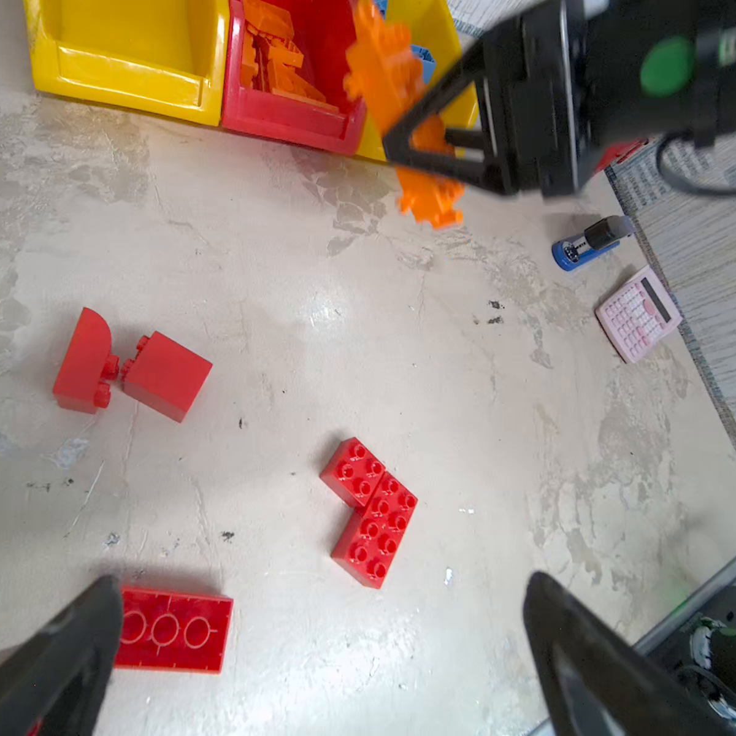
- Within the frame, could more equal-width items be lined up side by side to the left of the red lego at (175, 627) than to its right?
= no
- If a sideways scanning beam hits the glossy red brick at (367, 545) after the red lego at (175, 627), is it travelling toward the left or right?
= right
